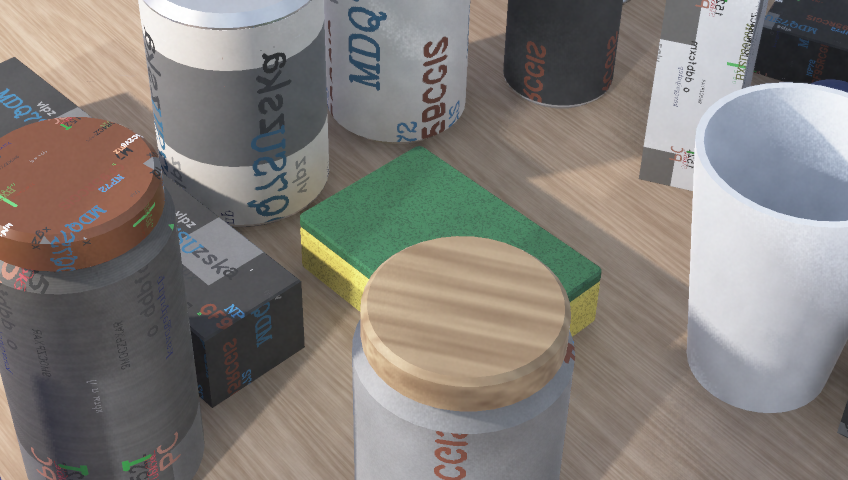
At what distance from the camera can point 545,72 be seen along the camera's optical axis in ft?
2.25

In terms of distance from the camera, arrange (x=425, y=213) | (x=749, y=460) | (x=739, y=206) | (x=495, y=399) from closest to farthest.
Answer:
1. (x=495, y=399)
2. (x=739, y=206)
3. (x=749, y=460)
4. (x=425, y=213)

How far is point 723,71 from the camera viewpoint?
61.3cm

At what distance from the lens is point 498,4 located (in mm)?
767

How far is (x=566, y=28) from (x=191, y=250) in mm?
207

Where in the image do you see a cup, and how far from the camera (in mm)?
(765,257), 503 mm

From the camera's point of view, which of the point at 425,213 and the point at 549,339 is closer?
the point at 549,339

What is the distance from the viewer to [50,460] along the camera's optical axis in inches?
19.58

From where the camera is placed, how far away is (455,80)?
66.6cm

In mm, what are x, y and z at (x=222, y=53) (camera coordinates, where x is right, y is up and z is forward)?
(-78, 72, 570)

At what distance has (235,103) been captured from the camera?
1.926 ft

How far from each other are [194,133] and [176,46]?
42 millimetres

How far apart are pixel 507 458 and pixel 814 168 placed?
7.24 inches

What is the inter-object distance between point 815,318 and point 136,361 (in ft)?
0.77

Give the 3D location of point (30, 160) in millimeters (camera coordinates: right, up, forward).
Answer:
(-121, 24, 454)

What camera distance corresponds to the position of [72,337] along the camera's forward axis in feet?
1.48

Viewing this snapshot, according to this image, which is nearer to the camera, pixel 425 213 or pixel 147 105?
pixel 425 213

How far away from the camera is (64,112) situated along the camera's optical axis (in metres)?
0.63
